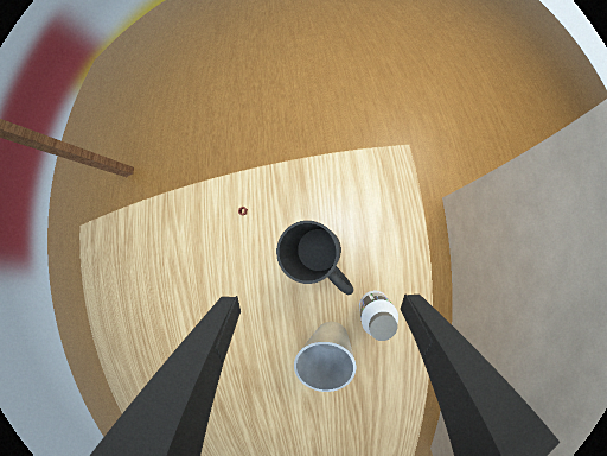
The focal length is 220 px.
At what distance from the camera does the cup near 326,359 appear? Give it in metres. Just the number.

0.269

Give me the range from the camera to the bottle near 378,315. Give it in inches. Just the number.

8.2

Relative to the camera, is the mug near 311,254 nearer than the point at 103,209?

Yes

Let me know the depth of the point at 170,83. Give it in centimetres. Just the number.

129.4

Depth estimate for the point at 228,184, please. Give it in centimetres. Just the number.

35.1

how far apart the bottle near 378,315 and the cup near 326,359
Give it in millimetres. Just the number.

120

